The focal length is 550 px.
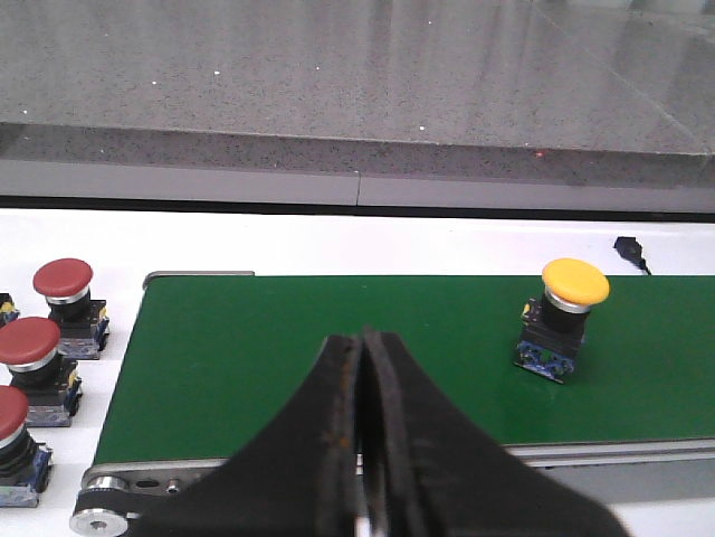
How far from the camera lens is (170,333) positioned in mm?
363

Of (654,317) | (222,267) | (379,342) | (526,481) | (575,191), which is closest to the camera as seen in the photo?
(526,481)

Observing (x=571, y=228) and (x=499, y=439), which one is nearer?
(x=499, y=439)

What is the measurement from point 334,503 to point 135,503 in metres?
0.265

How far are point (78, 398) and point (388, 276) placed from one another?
240 millimetres

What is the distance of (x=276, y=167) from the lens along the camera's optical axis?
1.852ft

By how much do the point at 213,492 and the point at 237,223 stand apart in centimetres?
53.5

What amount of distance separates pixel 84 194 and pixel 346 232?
27.6 cm

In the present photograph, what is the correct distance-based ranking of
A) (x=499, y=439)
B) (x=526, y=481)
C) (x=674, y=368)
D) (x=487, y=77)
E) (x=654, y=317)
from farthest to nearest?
1. (x=487, y=77)
2. (x=654, y=317)
3. (x=674, y=368)
4. (x=499, y=439)
5. (x=526, y=481)

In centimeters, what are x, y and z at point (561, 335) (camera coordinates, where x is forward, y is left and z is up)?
(34.8, -12.8, -5.8)

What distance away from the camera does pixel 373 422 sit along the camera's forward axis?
0.339 ft

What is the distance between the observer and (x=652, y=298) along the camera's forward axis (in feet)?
1.418

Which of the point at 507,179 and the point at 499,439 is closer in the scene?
the point at 499,439

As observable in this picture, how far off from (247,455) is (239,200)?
54.2 cm

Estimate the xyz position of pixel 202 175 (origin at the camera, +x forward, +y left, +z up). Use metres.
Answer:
(0.568, 0.161, 0.071)

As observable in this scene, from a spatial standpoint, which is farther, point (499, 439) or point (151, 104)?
point (151, 104)

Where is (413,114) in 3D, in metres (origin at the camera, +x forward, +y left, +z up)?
(0.609, -0.061, 0.143)

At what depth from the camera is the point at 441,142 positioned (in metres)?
0.560

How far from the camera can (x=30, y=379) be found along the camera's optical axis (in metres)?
0.348

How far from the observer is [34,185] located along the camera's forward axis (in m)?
0.564

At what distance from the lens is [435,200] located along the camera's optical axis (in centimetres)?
61.5

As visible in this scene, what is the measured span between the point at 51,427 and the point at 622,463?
37.0 cm

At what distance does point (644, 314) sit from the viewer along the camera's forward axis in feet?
1.364
